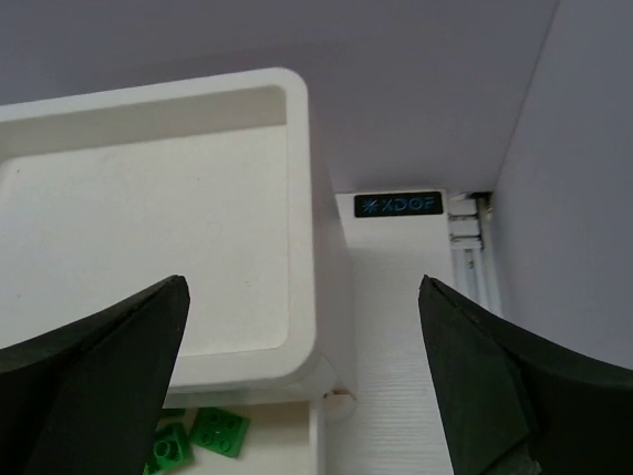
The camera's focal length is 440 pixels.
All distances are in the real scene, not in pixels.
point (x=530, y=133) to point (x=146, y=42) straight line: 357mm
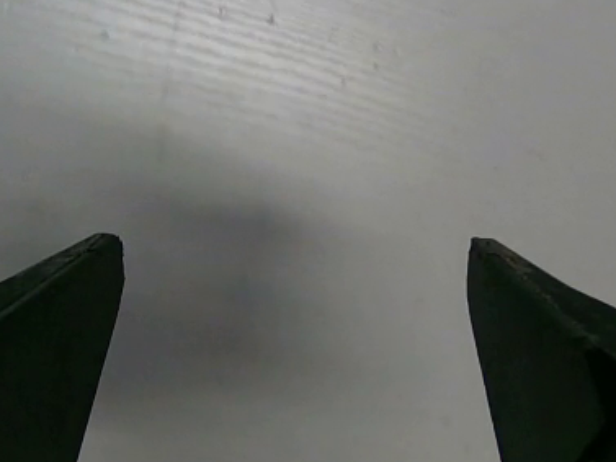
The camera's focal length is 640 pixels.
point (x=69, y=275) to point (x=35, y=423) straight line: 26mm
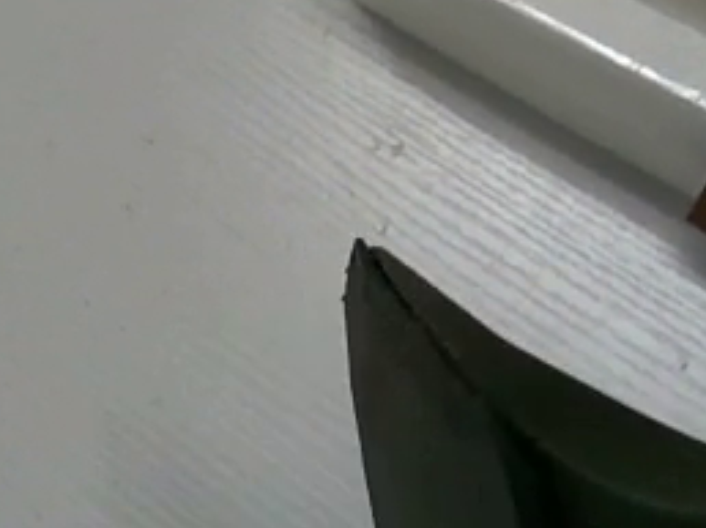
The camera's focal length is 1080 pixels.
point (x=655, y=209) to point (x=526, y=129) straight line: 38mm
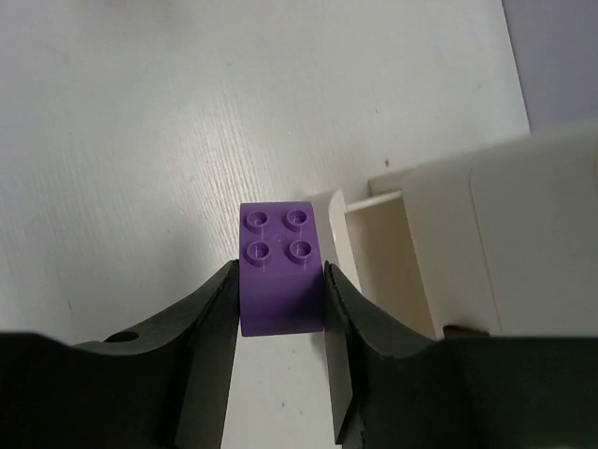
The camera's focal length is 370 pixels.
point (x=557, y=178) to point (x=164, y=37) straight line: 319mm
